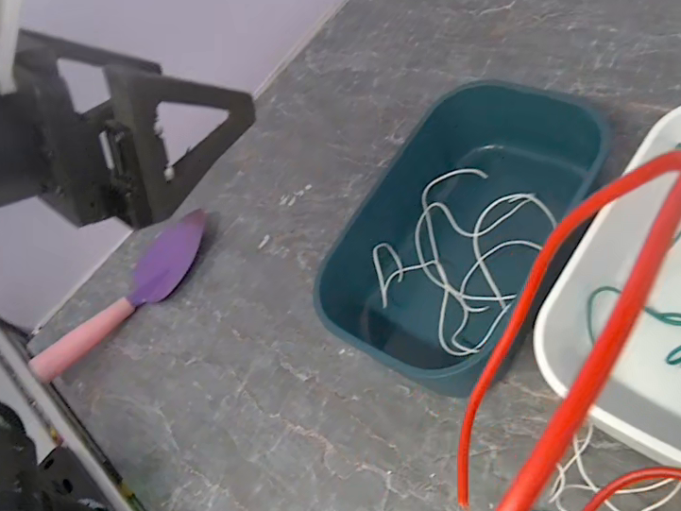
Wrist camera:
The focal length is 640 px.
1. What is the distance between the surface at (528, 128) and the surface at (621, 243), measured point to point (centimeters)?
about 14.3 cm
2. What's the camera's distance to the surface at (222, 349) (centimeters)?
about 59.9 cm
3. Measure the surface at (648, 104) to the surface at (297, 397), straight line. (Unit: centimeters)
about 38.5 cm
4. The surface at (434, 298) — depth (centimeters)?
about 51.8 cm
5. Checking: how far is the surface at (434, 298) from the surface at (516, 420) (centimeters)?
about 12.2 cm
